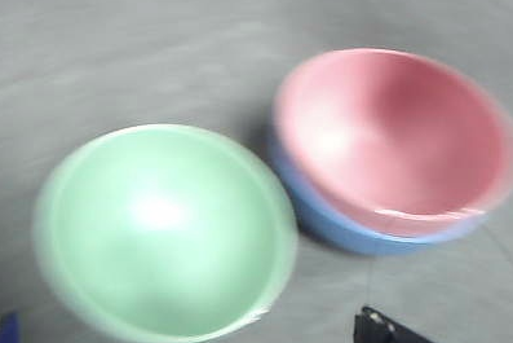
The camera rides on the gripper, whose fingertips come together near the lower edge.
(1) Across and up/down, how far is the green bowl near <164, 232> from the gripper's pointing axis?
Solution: 1.7 cm left, then 9.2 cm down.
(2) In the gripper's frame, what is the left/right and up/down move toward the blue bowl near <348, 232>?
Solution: 10.5 cm right, then 7.6 cm down.
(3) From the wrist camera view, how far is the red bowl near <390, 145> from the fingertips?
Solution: About 38.3 cm.
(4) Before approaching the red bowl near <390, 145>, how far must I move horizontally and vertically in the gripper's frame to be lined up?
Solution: 16.2 cm right, then 4.4 cm down.
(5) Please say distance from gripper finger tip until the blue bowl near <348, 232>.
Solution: About 27.3 cm.
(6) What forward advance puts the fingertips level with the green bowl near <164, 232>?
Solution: About 27.7 cm.
